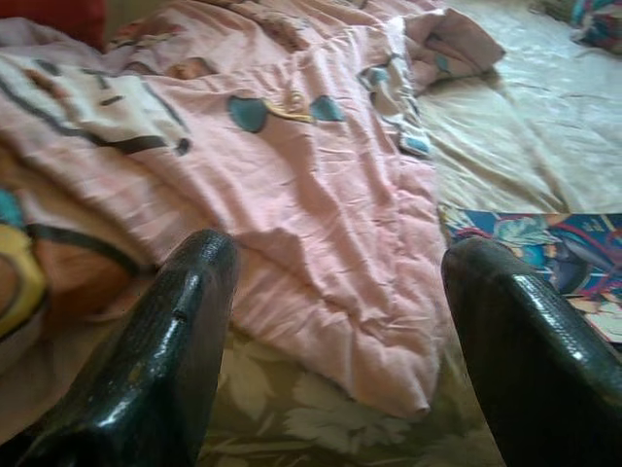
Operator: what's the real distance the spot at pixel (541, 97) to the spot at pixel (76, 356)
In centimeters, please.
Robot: roughly 83.3 centimeters
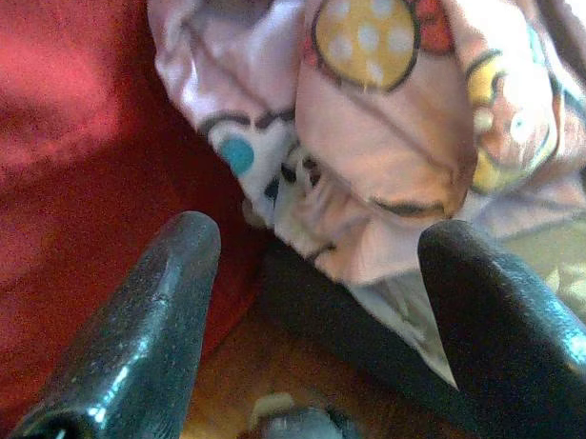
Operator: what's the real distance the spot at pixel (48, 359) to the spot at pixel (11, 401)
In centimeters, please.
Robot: roughly 4.0 centimeters
